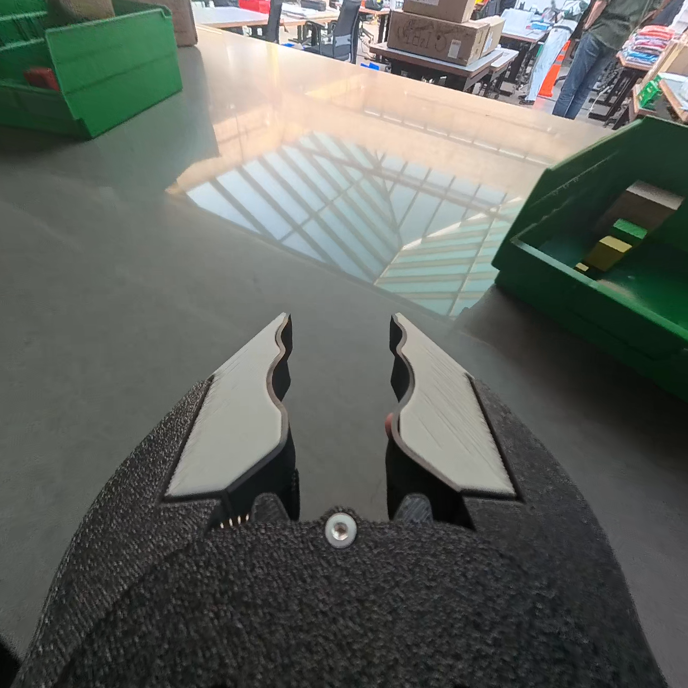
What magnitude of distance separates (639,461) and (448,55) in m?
2.726

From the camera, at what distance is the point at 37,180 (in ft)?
1.060

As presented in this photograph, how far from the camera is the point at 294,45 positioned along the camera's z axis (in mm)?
3796

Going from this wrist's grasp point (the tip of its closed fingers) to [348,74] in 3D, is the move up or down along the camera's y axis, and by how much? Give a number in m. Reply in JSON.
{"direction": "up", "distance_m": 0.669}

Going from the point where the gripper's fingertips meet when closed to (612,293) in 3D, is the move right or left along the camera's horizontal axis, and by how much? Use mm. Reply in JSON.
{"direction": "right", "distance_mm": 195}

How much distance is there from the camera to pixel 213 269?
0.263 metres

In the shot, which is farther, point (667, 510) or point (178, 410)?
point (667, 510)

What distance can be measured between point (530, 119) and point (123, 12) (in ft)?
2.606

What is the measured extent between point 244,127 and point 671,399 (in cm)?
62.1

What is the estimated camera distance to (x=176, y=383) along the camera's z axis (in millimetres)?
194

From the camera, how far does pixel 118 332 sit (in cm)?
21.4

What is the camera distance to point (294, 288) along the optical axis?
258mm

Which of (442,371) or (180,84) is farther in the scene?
(180,84)

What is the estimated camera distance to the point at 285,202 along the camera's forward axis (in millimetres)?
343

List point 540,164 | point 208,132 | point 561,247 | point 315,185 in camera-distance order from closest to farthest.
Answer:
point 561,247
point 315,185
point 208,132
point 540,164

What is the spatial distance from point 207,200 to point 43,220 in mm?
152

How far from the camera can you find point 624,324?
0.212 meters

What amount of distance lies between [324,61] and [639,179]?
0.842 m

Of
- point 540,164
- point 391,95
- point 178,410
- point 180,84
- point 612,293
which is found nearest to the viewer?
point 178,410

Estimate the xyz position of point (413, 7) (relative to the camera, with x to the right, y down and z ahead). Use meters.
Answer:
(0.454, -2.201, 1.889)

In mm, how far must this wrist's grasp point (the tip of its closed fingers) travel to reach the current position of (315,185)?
296

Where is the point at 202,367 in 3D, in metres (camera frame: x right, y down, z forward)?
(-0.100, 0.016, 0.203)

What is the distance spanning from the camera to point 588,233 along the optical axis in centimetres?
35.2

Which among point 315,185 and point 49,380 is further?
point 315,185

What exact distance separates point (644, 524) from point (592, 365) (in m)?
0.115

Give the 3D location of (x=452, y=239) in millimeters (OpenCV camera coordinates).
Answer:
(123, -119, 328)

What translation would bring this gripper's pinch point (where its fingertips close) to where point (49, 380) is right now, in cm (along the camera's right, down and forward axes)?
(-19.1, 3.8, 3.4)
